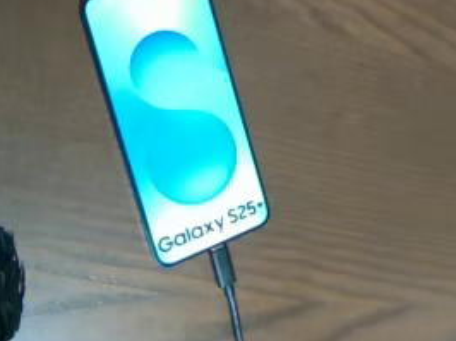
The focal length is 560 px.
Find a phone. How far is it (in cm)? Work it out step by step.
Position in the image: (148, 14)
Opposite edges: (116, 131), (236, 96)
Apparent span = sqrt((236 - 116)^2 + (131 - 96)^2) = 125 px
Real span: about 7.2 cm
Depth = focal length * real span / apparent span = 560 * 7.2 / 125 = 32.3 cm
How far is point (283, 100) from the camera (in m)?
0.361
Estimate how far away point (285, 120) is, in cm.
36.0
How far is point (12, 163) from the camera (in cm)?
28.3
